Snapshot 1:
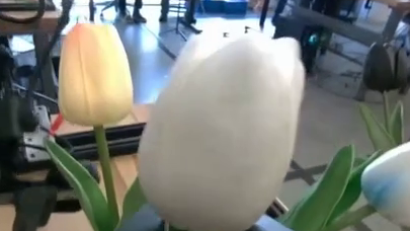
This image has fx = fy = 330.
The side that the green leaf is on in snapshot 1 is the left.
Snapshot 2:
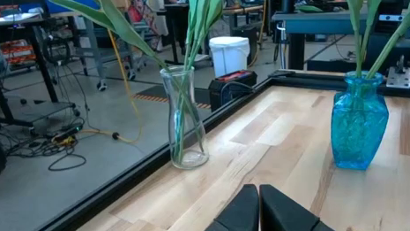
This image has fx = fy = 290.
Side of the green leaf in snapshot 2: left.
